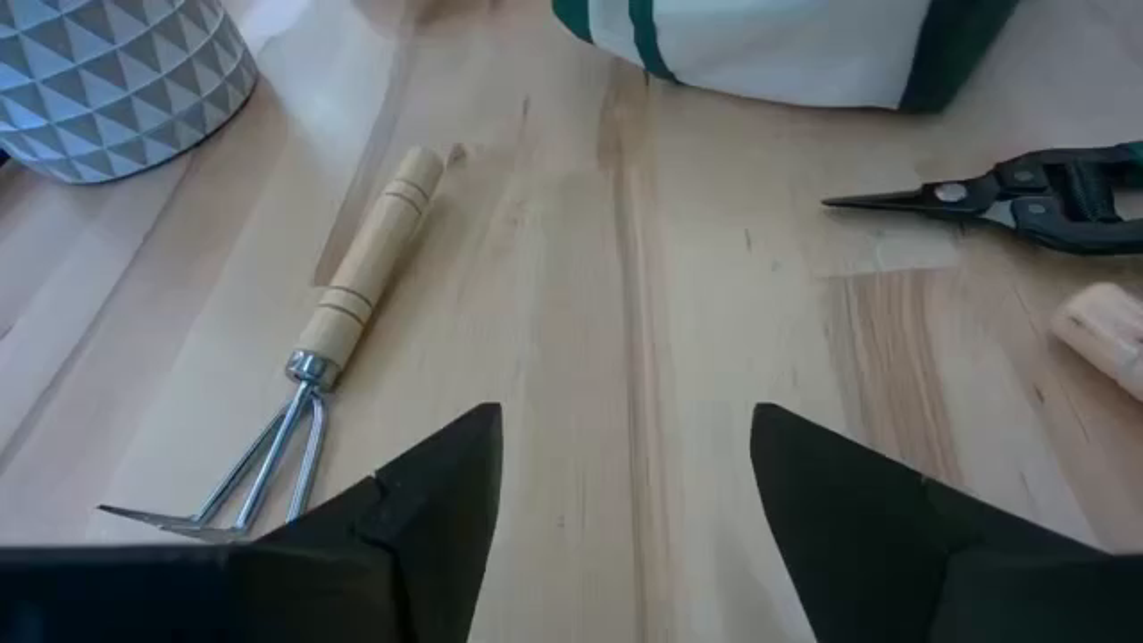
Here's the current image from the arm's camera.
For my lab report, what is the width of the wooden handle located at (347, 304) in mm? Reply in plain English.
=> The span of the wooden handle located at (347, 304) from edge to edge is 15 millimetres.
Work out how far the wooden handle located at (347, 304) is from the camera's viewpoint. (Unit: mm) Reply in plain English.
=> By my estimate, the wooden handle located at (347, 304) is 189 millimetres from the camera.
